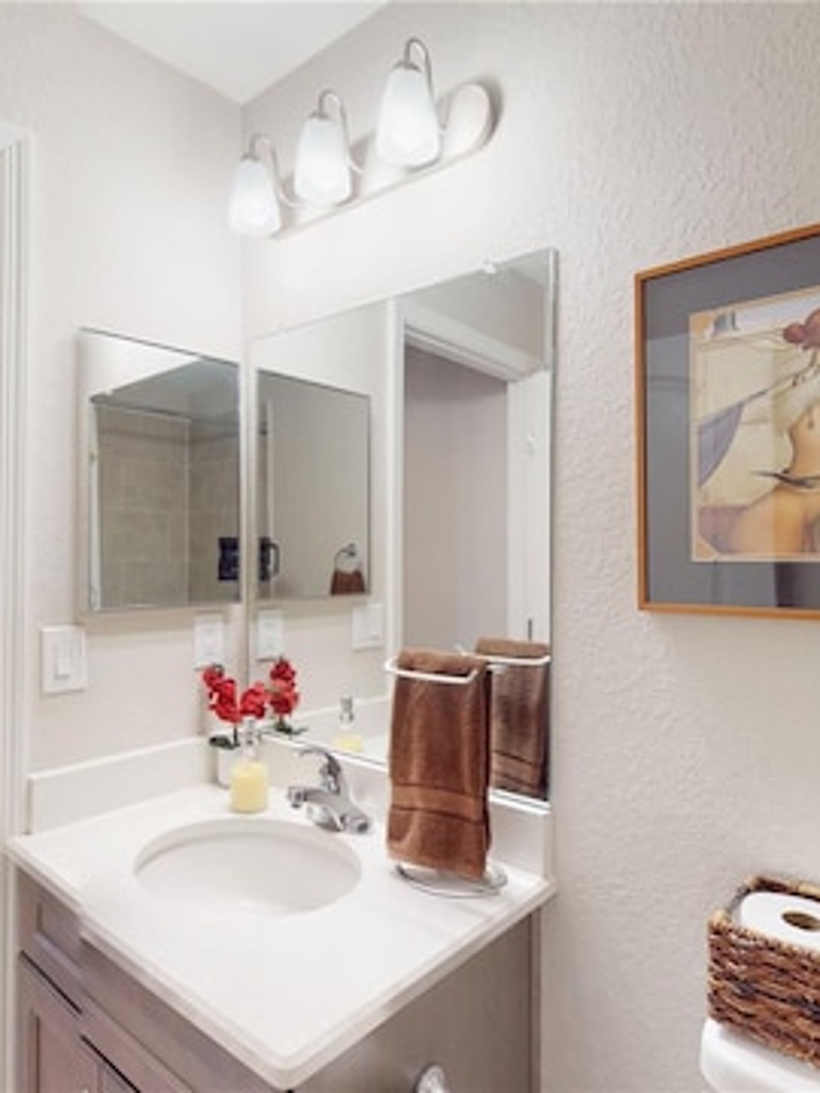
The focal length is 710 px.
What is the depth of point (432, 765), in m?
1.17
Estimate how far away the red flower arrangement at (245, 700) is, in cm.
152.2
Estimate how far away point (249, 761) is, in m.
1.45
